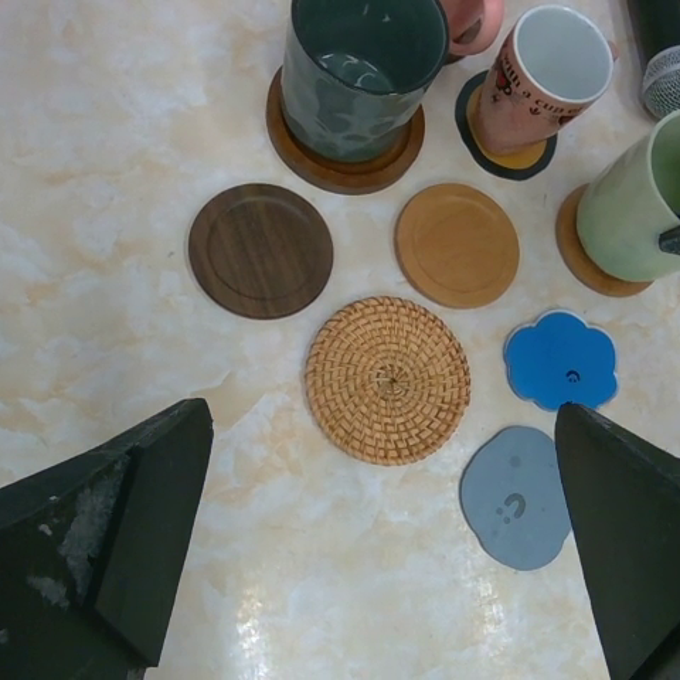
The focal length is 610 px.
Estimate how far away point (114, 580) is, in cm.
9.8
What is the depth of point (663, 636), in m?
0.091
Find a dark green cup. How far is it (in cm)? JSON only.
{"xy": [366, 48], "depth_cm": 39.9}
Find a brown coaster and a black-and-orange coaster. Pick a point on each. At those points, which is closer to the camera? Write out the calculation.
Brown coaster: at (387, 364), depth ~ 39.0 cm
Black-and-orange coaster: at (516, 166), depth ~ 45.2 cm
Comparison: 39.0 < 45.2
Closer: brown coaster
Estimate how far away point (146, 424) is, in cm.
12.6
